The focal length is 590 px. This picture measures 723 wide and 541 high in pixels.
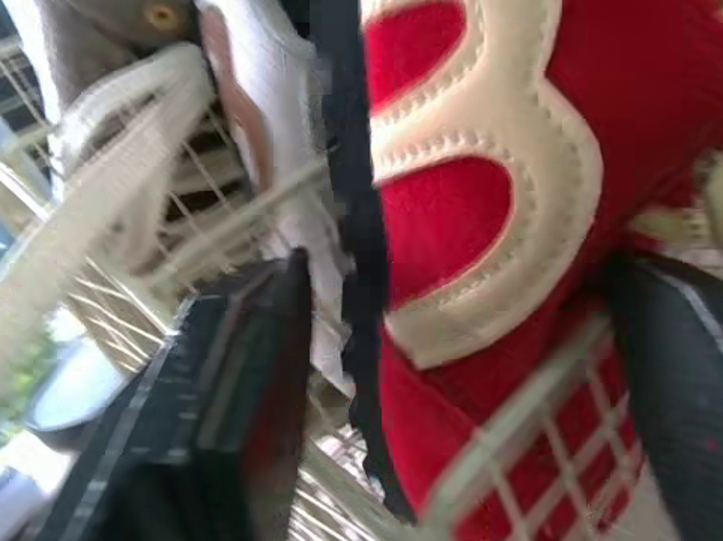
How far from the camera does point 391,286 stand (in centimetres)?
9.3

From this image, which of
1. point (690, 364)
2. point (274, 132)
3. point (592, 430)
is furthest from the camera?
point (274, 132)

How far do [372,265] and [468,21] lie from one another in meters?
0.044

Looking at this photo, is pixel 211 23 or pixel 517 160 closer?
pixel 517 160

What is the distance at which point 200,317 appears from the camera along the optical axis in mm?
74

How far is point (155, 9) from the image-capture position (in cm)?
18.3

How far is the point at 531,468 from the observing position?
0.322ft

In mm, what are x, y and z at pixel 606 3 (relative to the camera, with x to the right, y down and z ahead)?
(31, -34, 72)

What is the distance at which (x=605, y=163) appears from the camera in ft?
0.256

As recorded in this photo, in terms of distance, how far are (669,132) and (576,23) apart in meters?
0.021

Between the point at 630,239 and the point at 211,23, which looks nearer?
the point at 630,239

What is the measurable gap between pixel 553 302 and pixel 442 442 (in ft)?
0.097

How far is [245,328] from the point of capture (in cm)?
7.3

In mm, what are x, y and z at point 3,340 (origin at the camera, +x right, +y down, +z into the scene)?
(-79, 15, 136)

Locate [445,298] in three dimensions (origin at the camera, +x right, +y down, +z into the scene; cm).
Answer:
(1.2, 0.4, 8.6)

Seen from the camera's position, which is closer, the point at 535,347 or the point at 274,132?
the point at 535,347

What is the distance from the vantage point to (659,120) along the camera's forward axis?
0.077 meters

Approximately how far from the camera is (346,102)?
0.314ft

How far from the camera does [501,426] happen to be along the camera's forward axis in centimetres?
9.1

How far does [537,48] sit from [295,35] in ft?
0.269

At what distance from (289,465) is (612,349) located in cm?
5.5

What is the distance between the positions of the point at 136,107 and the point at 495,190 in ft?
0.443

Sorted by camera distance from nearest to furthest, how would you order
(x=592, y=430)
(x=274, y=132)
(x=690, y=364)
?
(x=690, y=364) < (x=592, y=430) < (x=274, y=132)
